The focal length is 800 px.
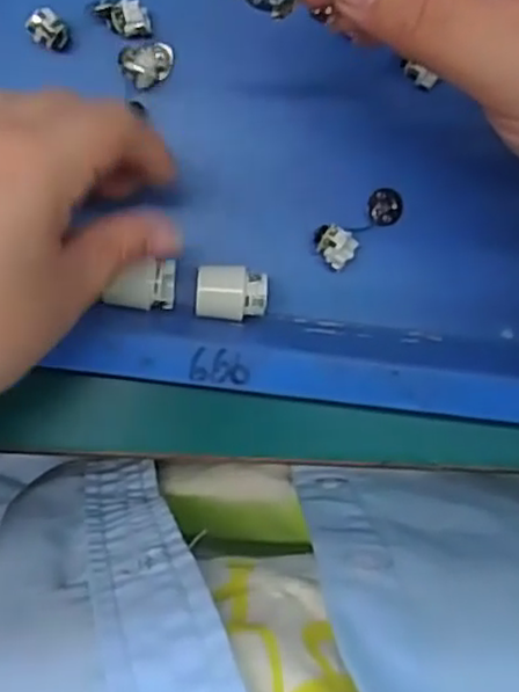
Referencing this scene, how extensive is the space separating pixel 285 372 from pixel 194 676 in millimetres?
120

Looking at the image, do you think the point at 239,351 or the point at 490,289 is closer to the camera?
the point at 239,351

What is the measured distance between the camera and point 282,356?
288mm

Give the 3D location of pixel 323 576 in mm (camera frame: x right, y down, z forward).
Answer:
(17, 62, 228)

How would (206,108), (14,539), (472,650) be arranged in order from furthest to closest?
1. (206,108)
2. (14,539)
3. (472,650)

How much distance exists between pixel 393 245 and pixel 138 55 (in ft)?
0.413

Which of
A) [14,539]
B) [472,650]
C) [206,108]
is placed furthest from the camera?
[206,108]

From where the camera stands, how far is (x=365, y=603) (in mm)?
219

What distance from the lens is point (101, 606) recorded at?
21.7 centimetres

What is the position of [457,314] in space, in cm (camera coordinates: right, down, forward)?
(8.0, -1.3, 33.1)

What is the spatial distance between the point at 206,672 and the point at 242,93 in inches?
8.51

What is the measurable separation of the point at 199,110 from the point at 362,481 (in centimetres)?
16.1

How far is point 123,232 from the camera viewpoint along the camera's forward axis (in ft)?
0.821

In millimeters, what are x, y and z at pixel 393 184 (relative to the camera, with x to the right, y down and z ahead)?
(54, -65, 320)

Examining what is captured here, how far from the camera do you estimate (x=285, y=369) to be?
0.289m

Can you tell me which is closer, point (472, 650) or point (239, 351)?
point (472, 650)

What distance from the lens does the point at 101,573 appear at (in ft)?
0.776

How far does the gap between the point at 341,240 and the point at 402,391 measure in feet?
0.203

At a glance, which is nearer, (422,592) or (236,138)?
(422,592)

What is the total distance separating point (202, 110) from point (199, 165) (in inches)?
0.87

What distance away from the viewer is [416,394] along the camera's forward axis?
29.4cm

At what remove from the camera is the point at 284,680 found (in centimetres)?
19.5

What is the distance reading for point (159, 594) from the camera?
217mm
